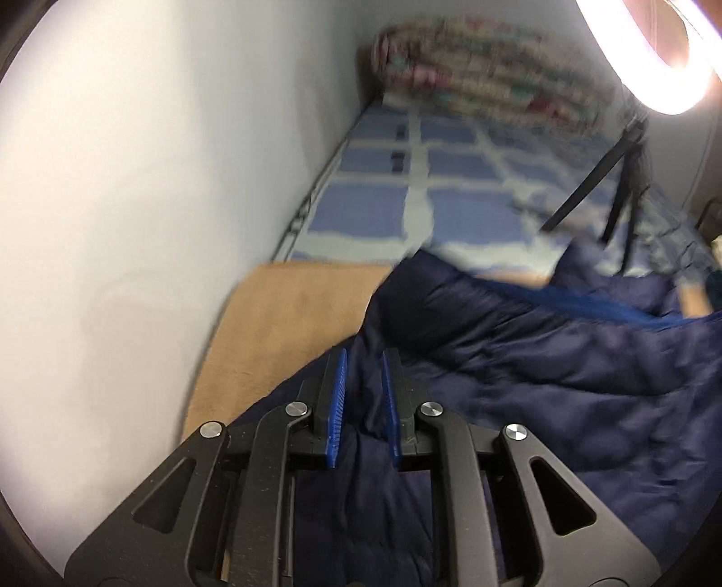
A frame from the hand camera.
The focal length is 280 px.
* **the point at (237, 269)–the point at (325, 448) distance (mm):** 233
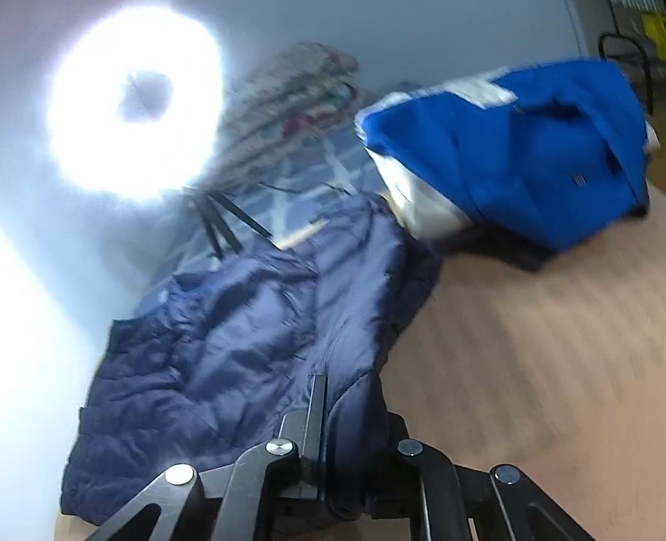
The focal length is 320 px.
* **the point at (315, 107)–the point at (470, 50) distance (mm):** 939
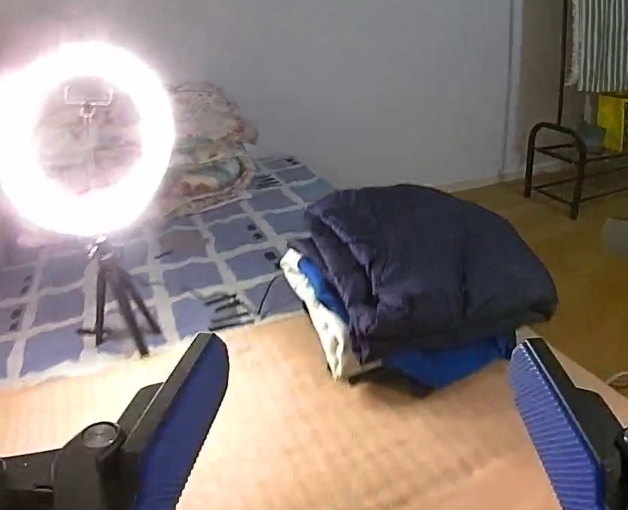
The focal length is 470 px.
* **the point at (605, 191)–the point at (242, 336) distance (mm):** 2186
